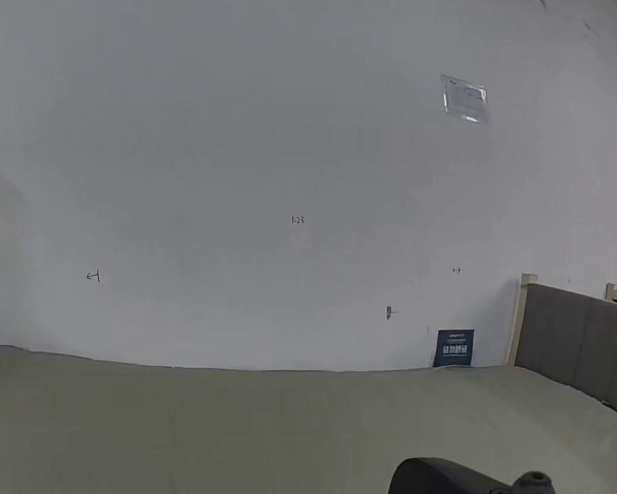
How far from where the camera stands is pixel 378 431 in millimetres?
717

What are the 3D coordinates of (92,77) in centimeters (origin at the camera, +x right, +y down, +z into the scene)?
(-64.9, -58.5, 93.3)

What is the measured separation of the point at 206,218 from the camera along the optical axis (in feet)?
3.413

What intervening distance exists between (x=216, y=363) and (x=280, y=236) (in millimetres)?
450

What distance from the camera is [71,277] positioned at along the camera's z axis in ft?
3.077

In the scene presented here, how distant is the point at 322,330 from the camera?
1.143m

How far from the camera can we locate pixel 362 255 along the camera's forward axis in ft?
3.839

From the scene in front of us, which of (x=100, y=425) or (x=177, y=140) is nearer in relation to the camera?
(x=100, y=425)

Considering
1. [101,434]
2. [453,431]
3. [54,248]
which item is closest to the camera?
[101,434]

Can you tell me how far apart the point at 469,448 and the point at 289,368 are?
63.1 centimetres

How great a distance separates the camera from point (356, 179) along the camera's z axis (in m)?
1.158

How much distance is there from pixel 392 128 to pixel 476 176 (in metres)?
0.379

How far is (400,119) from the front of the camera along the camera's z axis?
1198 millimetres

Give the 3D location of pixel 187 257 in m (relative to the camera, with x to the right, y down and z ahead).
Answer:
(-0.362, 0.029, 1.029)

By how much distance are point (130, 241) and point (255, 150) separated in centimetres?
47.6

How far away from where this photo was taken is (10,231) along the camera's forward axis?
877mm

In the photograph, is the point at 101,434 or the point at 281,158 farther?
the point at 281,158

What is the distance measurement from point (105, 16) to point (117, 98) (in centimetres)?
34.0

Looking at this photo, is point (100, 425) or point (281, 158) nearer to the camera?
point (100, 425)

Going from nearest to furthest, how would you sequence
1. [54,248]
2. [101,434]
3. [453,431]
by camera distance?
[101,434] → [453,431] → [54,248]

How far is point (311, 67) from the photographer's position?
1113 millimetres

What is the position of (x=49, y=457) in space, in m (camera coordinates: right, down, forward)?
(-0.419, 0.362, 0.415)

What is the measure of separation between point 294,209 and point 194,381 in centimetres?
59.0
